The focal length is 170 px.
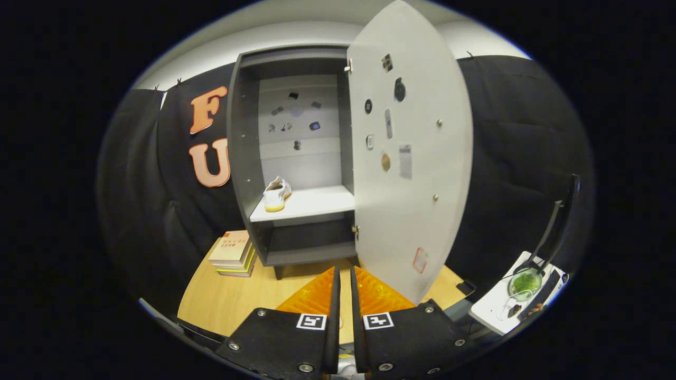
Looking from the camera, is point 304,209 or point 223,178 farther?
point 223,178

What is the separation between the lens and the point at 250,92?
1.377 ft

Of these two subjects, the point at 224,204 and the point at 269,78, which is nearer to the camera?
the point at 269,78

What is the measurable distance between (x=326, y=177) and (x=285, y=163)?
18.5 cm

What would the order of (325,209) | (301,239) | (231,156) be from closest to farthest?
(231,156), (325,209), (301,239)

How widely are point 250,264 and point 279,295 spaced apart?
0.663 feet

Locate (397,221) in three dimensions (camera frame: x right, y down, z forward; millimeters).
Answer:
(92, 47, 277)

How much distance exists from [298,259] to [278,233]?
208mm

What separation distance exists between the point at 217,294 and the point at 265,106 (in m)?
0.86

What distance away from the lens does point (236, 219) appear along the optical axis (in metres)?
0.78

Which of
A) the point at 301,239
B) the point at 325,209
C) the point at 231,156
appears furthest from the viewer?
the point at 301,239

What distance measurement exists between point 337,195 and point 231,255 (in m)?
0.48

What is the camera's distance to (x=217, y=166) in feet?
2.21

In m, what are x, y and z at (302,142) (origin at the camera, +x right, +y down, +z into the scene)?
(-0.161, -0.255, 0.659)

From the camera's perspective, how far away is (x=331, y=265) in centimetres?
62.4

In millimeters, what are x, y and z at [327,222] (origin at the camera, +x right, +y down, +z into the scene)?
(-67, 129, 752)

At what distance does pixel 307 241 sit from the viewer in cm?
61.0

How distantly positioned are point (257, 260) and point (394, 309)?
0.73m

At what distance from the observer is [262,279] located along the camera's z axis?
1.721ft

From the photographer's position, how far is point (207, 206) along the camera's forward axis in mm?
716

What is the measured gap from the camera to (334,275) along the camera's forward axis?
0.401 ft

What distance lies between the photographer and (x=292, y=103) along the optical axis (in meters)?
0.59

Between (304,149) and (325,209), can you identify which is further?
(304,149)
